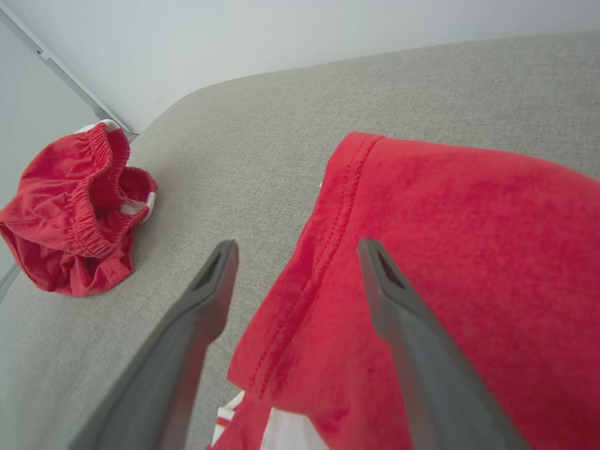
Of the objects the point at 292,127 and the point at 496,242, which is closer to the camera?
the point at 496,242

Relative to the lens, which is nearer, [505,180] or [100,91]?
[505,180]

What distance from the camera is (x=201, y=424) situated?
14.3cm

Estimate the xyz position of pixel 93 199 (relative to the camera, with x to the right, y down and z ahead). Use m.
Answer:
(-0.153, -0.019, 0.220)

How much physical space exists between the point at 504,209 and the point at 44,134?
1042mm

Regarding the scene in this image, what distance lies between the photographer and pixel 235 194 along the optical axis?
22.6 cm

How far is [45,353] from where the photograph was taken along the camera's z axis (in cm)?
21.6

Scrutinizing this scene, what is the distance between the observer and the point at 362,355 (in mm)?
121

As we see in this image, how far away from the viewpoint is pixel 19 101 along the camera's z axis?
2.405 feet

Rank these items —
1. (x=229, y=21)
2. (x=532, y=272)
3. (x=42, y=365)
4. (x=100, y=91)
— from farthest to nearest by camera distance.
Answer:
(x=100, y=91)
(x=229, y=21)
(x=42, y=365)
(x=532, y=272)

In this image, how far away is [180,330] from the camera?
7.1cm

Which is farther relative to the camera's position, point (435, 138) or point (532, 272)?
point (435, 138)

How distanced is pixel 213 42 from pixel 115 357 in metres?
0.53

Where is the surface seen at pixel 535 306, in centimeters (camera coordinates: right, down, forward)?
(7.7, 2.7, 10.2)

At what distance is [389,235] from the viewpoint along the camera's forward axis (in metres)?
0.14

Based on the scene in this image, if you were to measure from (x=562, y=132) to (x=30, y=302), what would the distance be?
1.355ft

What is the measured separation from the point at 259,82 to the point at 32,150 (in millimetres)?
795

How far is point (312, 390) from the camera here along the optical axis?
12.5 centimetres

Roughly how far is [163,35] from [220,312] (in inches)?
25.92

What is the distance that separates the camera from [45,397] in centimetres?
19.0

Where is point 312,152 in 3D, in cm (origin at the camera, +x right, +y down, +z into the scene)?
(0.9, -5.2, 22.0)

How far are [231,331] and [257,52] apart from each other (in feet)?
1.63

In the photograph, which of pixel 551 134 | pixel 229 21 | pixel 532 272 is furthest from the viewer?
pixel 229 21
